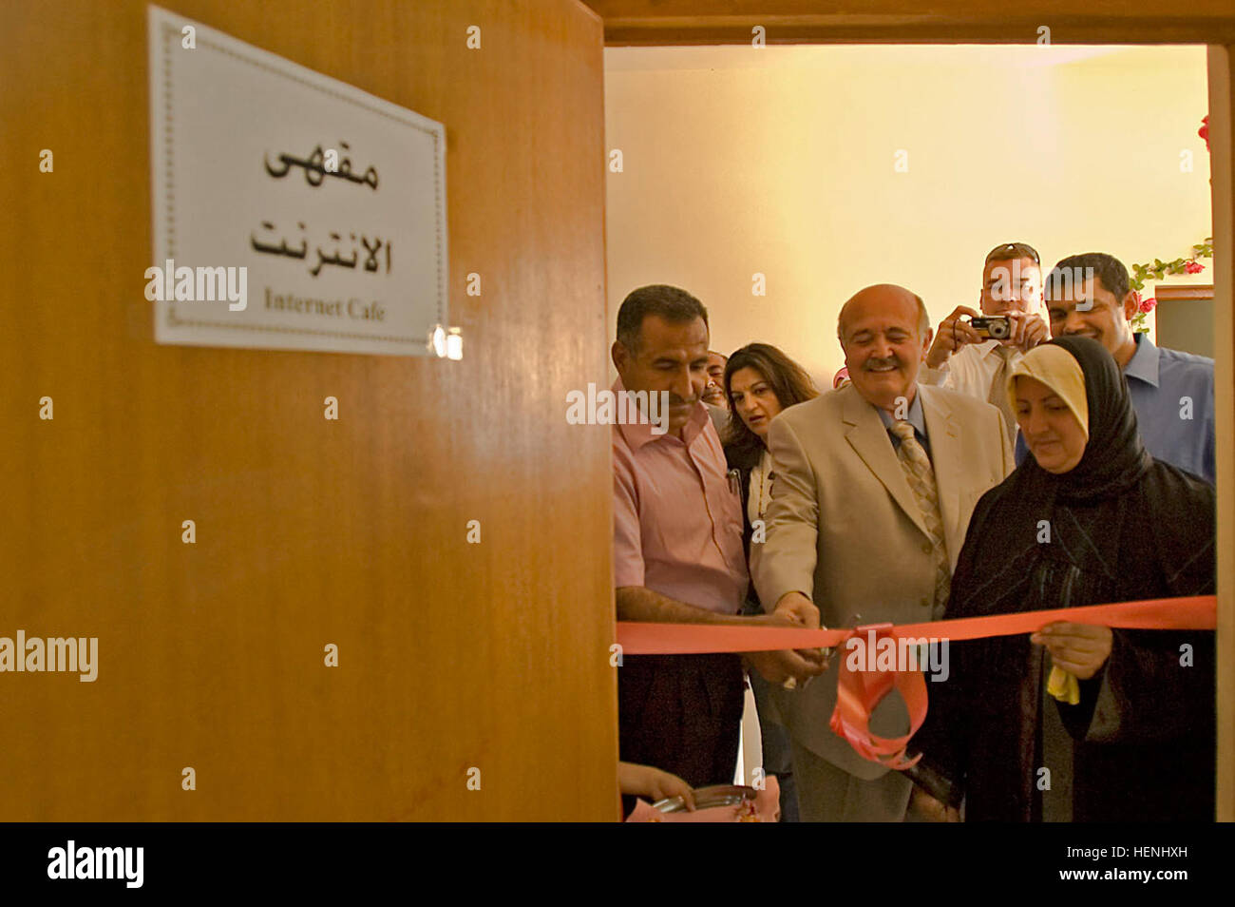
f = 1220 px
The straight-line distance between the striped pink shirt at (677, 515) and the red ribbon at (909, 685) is 0.53 meters.
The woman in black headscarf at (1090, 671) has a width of 0.49 meters.
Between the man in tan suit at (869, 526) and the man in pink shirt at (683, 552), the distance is 0.36 meters.
